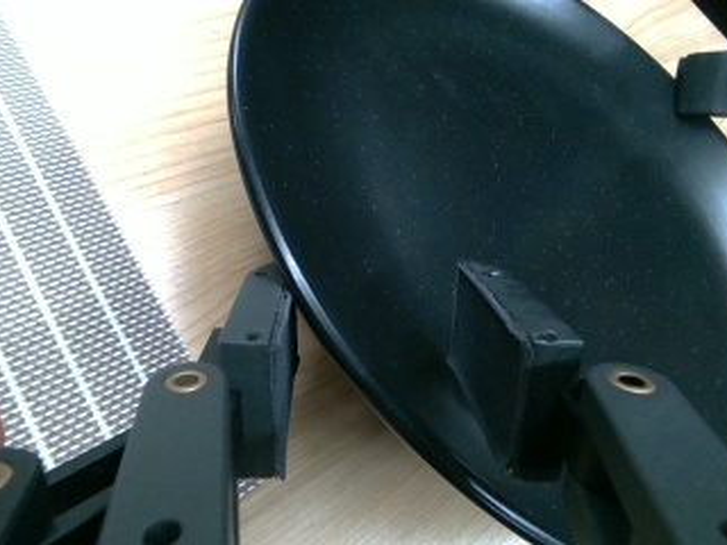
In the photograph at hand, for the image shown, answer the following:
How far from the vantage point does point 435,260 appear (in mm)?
143

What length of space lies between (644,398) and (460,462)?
0.106ft

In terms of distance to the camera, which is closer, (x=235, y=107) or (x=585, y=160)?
(x=235, y=107)

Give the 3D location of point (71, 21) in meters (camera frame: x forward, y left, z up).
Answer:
(0.157, 0.097, 0.084)

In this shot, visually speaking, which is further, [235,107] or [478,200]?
[478,200]

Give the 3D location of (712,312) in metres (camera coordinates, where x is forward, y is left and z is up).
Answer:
(0.185, -0.126, -0.014)

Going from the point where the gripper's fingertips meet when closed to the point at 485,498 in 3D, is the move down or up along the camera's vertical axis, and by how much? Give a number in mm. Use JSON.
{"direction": "down", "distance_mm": 31}

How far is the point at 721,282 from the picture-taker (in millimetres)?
193

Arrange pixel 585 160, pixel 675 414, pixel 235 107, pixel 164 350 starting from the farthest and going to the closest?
1. pixel 585 160
2. pixel 164 350
3. pixel 235 107
4. pixel 675 414

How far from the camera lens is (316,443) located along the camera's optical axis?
13.4 cm

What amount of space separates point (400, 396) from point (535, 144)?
13.9cm

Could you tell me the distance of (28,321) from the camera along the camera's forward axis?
0.114 m

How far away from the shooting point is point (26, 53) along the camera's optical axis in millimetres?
145

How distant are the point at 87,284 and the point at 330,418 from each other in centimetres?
7.5

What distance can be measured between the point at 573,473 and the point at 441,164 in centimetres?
11.5

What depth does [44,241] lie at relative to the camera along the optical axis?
12.4 centimetres

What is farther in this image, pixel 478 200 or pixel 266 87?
pixel 478 200

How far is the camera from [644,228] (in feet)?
0.643

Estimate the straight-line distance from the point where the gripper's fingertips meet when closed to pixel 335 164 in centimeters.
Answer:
4.2

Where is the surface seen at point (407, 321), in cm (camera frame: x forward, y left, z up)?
(11.8, -1.0, -1.2)

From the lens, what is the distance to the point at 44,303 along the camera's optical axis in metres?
0.118

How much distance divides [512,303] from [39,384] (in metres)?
0.106

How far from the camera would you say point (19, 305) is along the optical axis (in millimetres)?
115

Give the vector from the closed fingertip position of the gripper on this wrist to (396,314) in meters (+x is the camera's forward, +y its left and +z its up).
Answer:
(0.003, -0.005, -0.002)

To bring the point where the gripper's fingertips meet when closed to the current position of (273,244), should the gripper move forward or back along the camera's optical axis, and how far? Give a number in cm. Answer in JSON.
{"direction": "back", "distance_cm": 2.4}

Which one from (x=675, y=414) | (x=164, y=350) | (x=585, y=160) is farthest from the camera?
(x=585, y=160)

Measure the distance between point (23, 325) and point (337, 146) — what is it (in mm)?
91
